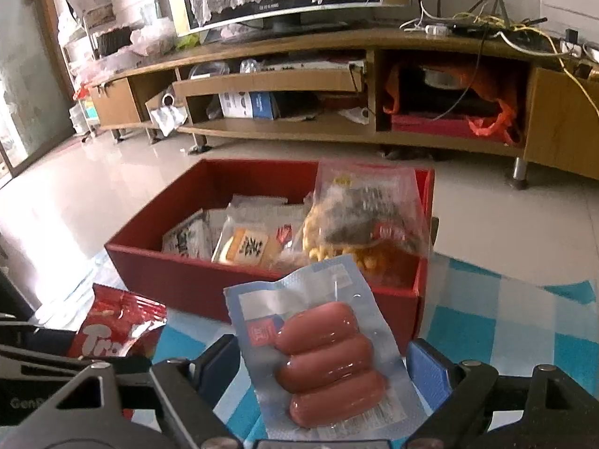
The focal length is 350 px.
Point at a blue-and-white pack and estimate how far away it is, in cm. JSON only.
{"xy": [260, 307], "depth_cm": 14.1}
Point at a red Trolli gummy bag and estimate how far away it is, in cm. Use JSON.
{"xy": [124, 324], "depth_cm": 19.2}
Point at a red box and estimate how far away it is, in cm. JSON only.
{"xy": [184, 284], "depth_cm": 27.4}
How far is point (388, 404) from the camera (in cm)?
12.4
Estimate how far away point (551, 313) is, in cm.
26.1
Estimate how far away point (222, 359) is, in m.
0.119
